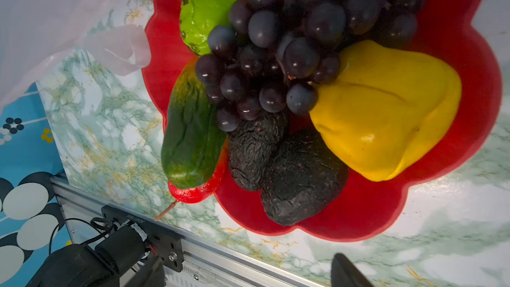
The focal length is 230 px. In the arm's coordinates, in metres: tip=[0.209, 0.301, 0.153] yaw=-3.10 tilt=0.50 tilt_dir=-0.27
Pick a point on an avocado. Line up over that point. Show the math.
Avocado: at (306, 174)
Going straight down, the gripper lands at: (294, 182)
Error right in the image ≈ 0.007 m
Error up in the image ≈ 0.006 m
Image right, in the arm's axes = (cos(yaw), sin(yaw)) = (cos(-3.10), sin(-3.10)) = (-0.999, -0.042)
Image up, in the arm's axes = (-sin(yaw), cos(yaw)) = (0.042, -0.999)
Move = error right * image right + error up * image up = 0.007 * (-0.999, -0.042) + 0.006 * (0.042, -0.999) = (-0.007, -0.006) m
New position = tip + move = (0.209, 0.301) + (-0.007, -0.006) = (0.202, 0.295) m
Distance to move = sqrt((-0.007)^2 + (-0.006)^2) = 0.009 m
Lined up to begin with (within 0.02 m)? 0.009 < 0.02, so yes
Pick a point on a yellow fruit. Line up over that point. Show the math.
Yellow fruit: at (382, 114)
Going straight down, the gripper lands at: (294, 182)
Error right in the image ≈ 0.044 m
Error up in the image ≈ 0.054 m
Image right, in the arm's axes = (cos(yaw), sin(yaw)) = (cos(-3.10), sin(-3.10)) = (-0.999, -0.042)
Image up, in the arm's axes = (-sin(yaw), cos(yaw)) = (0.042, -0.999)
Move = error right * image right + error up * image up = 0.044 * (-0.999, -0.042) + 0.054 * (0.042, -0.999) = (-0.042, -0.056) m
New position = tip + move = (0.209, 0.301) + (-0.042, -0.056) = (0.167, 0.245) m
Distance to move = sqrt((-0.042)^2 + (-0.056)^2) = 0.070 m
Lined up to begin with (within 0.02 m)? 0.070 >= 0.02, so no
